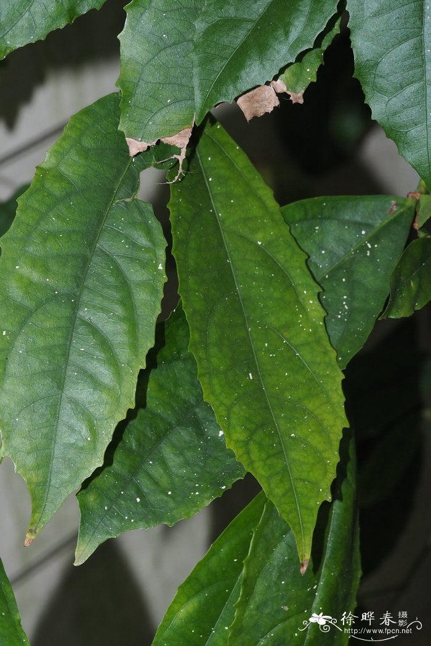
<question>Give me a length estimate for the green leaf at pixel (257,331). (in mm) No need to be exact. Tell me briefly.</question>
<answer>150 millimetres.</answer>
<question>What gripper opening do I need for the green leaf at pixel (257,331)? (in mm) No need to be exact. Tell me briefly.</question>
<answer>45 millimetres</answer>
